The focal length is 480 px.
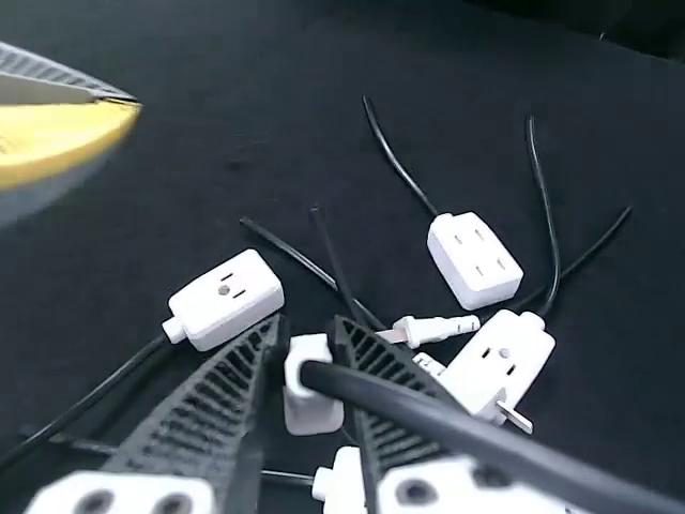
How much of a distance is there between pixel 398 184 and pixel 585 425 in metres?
0.16

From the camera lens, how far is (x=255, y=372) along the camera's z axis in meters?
0.11

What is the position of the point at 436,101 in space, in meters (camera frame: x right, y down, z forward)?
(0.070, -0.104, 0.341)

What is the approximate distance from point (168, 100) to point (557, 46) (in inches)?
11.70

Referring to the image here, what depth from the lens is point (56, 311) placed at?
241 mm

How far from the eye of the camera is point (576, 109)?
1.103 ft

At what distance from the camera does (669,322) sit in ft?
0.79

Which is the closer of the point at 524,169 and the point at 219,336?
the point at 219,336

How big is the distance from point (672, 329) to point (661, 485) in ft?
0.26

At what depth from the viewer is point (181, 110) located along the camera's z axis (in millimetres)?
331

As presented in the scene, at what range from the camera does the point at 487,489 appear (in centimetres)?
7.4

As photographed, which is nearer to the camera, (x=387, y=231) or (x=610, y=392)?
(x=610, y=392)

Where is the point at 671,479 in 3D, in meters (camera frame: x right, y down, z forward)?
(0.138, 0.094, 0.199)

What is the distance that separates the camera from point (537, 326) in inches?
8.78

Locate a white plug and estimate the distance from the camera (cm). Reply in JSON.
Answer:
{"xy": [310, 396], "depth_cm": 11.7}

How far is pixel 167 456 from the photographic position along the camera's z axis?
8.3 centimetres

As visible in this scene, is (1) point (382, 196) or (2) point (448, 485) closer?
(2) point (448, 485)

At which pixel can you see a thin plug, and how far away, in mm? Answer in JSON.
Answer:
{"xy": [434, 323], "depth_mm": 222}

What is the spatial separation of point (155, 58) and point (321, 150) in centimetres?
16.0
